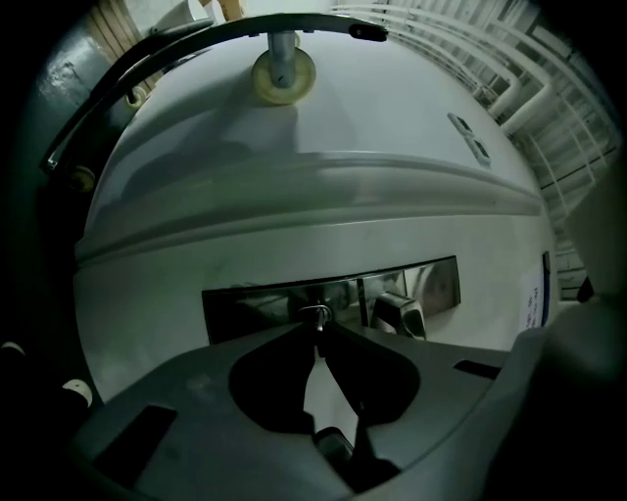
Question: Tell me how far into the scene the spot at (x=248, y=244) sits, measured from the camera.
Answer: 6.2 in

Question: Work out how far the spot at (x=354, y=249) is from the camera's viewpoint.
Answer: 6.2 in

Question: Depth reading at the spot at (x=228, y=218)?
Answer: 6.8 in

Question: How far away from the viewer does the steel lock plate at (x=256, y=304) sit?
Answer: 5.4 in

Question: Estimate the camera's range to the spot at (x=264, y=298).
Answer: 5.4 in

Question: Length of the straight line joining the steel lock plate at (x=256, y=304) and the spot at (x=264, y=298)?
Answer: 0.4 in

